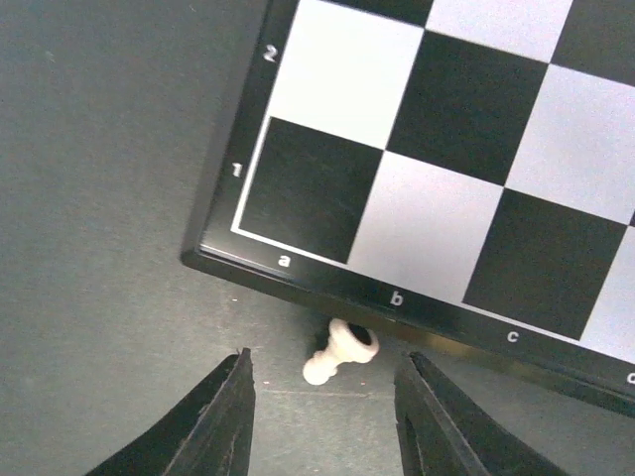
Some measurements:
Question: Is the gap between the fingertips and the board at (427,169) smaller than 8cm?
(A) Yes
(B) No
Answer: (A) Yes

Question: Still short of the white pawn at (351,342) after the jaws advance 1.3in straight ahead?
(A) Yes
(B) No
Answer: (B) No

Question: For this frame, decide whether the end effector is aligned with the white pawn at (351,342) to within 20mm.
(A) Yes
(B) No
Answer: (A) Yes

